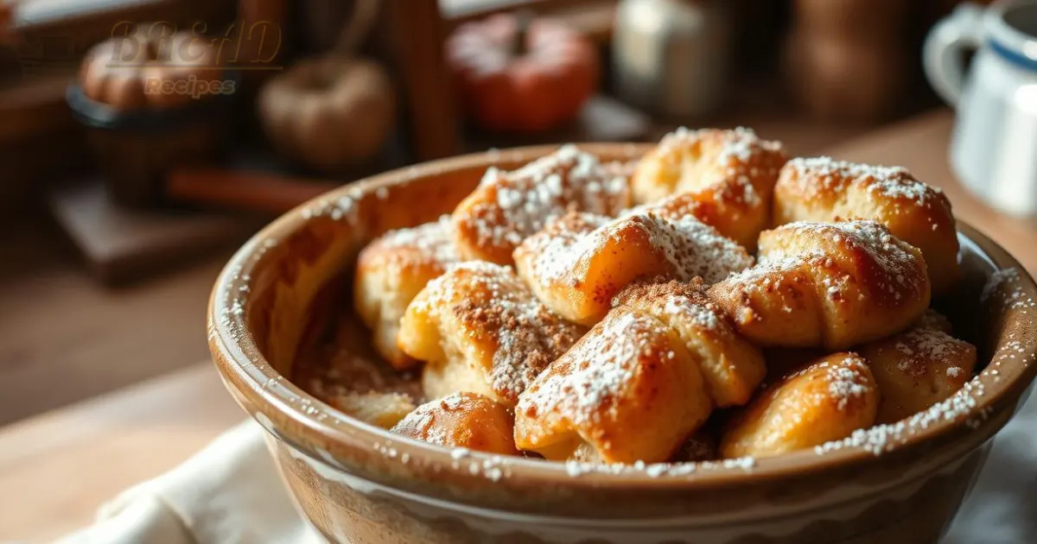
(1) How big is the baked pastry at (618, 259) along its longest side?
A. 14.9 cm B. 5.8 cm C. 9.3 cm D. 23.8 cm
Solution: B. 5.8 cm
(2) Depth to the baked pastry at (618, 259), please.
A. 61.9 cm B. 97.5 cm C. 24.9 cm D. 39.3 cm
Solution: D. 39.3 cm
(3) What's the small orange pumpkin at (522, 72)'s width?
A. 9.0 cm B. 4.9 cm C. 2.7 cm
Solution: A. 9.0 cm
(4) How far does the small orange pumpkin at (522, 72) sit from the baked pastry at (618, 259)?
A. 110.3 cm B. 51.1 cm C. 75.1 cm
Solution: B. 51.1 cm
